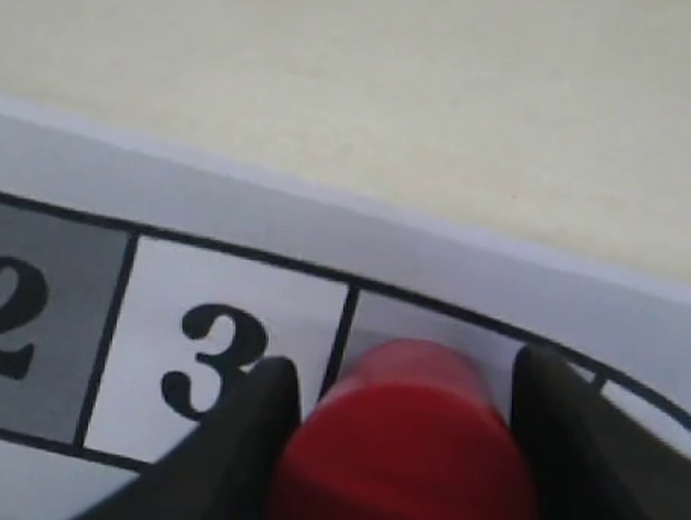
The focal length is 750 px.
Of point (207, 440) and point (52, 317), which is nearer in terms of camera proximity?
point (207, 440)

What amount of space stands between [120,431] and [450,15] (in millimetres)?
105

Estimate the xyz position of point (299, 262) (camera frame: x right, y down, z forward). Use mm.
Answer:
(-9, 0, 149)

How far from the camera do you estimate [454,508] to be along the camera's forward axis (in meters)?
0.092

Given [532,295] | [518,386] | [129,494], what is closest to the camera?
[129,494]

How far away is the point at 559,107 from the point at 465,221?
2.9 cm

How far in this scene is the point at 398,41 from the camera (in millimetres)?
147

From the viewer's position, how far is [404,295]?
0.479 ft

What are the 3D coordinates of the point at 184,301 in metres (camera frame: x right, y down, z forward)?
(-0.032, 0.008, 0.152)

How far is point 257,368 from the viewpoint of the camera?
11.3 centimetres

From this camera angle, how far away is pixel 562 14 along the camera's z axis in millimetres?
143

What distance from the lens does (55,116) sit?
0.509 feet

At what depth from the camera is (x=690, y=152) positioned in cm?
14.0

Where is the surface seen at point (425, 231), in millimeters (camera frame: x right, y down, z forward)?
(16, -6, 146)

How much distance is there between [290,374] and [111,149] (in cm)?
7.0

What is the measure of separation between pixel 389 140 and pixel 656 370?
6.7 cm

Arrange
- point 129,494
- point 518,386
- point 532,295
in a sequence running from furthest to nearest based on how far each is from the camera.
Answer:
point 532,295, point 518,386, point 129,494

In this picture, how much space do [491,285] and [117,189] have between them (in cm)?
7.7

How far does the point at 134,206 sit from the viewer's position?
0.153 meters

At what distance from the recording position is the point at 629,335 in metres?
0.141

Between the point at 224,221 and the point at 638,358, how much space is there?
0.084m

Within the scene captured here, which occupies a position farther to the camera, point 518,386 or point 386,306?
point 386,306

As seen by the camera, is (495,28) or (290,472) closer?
(290,472)
